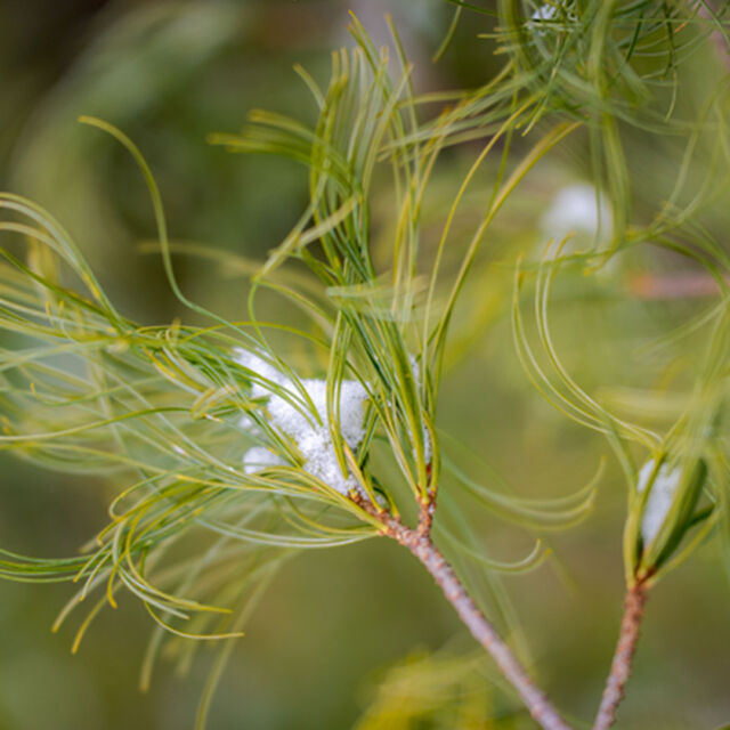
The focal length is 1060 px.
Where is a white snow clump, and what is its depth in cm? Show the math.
Position in the image: (306, 422)
Endpoints: (235, 355), (357, 485)
Span in the image = sqrt((357 - 235)^2 + (485 - 355)^2) = 178 px
Actual span ≈ 4.3 cm
Depth = focal length * actual span / span in the image = 1060 * 4.3 / 178 = 25.6 cm
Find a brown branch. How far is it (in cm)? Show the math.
Position in the image: (623, 655)
Endpoints: (602, 729), (642, 581)
Span in the image = sqrt((642 - 602)^2 + (729 - 581)^2) = 153 px
Actual span ≈ 3.3 cm
Depth = focal length * actual span / span in the image = 1060 * 3.3 / 153 = 22.9 cm
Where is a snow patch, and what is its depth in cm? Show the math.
Position in the image: (657, 496)
Endpoints: (647, 544), (663, 464)
Span in the image = sqrt((663 - 647)^2 + (544 - 464)^2) = 82 px
Actual span ≈ 1.9 cm
Depth = focal length * actual span / span in the image = 1060 * 1.9 / 82 = 24.6 cm
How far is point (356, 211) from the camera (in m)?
0.225
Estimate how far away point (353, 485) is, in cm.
24.3
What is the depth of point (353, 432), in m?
0.252
